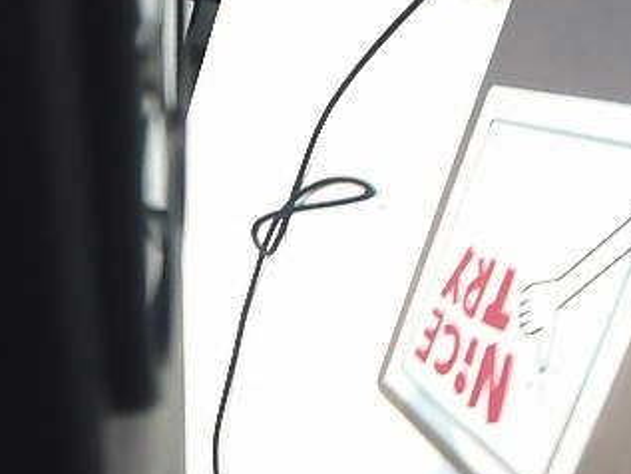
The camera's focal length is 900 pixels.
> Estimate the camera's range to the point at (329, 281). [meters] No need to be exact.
Roughly 0.40 m.
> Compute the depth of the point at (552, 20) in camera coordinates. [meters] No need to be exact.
The point at (552, 20) sits about 0.25 m away.
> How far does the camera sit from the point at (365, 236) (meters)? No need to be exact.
0.38 m or so.
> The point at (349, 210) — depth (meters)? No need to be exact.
Looks like 0.40 m.
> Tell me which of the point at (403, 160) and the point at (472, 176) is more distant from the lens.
The point at (403, 160) is farther.
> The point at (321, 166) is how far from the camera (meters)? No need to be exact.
I'd estimate 0.45 m.
